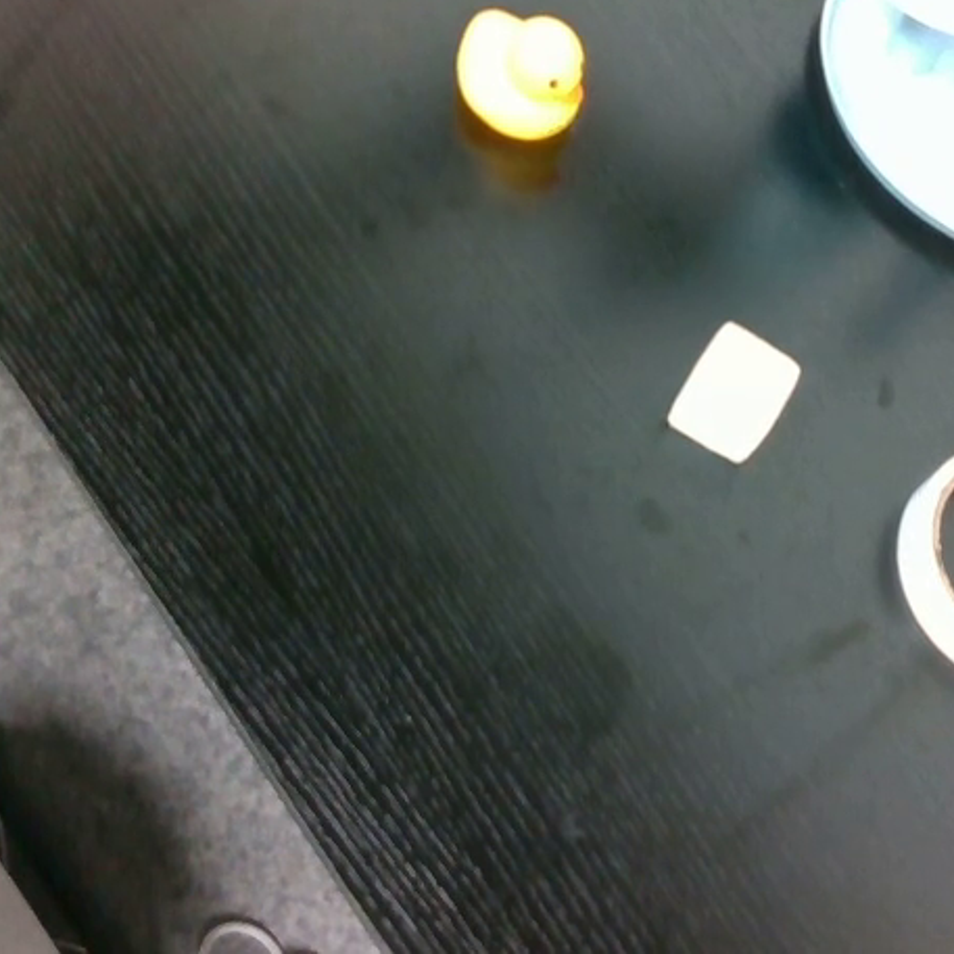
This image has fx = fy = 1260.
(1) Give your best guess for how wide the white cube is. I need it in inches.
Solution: 1.4
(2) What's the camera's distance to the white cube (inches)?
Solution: 18.1
